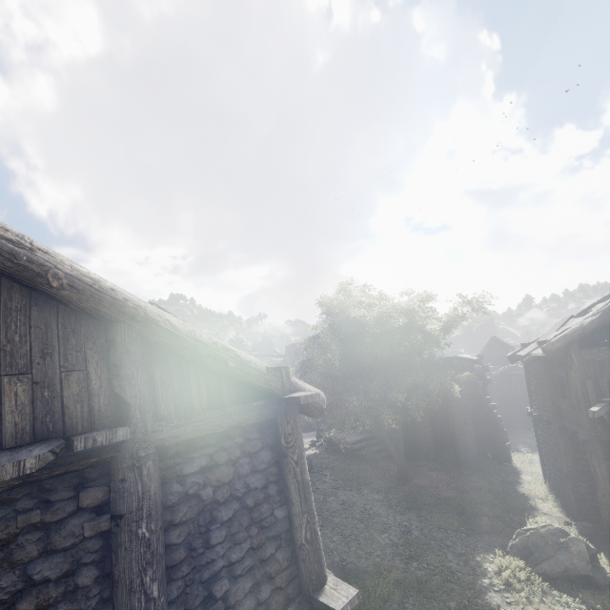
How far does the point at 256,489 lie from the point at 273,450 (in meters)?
0.59

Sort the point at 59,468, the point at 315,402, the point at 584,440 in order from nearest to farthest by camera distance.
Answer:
the point at 59,468 < the point at 315,402 < the point at 584,440

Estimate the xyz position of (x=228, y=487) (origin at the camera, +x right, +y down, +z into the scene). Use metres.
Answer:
(-1.08, 2.57, 4.30)

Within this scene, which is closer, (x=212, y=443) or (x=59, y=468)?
(x=59, y=468)

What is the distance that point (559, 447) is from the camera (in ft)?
42.2

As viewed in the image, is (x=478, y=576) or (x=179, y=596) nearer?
(x=179, y=596)

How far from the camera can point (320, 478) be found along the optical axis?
1744 cm

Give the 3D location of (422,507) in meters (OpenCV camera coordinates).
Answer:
(5.25, 9.03, 13.60)

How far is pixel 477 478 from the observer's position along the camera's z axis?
16969 mm

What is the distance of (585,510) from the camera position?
40.0ft

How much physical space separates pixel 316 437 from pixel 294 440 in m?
23.6

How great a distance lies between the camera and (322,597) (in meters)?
4.51

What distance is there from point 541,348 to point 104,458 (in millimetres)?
14397

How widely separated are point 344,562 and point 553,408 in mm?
10705

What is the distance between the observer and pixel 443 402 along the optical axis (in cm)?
1994

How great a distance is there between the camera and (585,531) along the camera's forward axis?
35.9 feet

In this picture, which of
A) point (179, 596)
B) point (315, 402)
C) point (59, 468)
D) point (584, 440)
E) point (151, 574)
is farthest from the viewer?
point (584, 440)

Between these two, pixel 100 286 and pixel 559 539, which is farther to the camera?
pixel 559 539

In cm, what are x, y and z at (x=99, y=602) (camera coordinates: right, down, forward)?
(-211, 305, 313)

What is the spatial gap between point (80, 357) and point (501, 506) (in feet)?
55.7

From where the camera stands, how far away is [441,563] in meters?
9.84

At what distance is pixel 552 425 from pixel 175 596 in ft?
51.7

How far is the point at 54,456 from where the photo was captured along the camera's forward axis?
2893mm
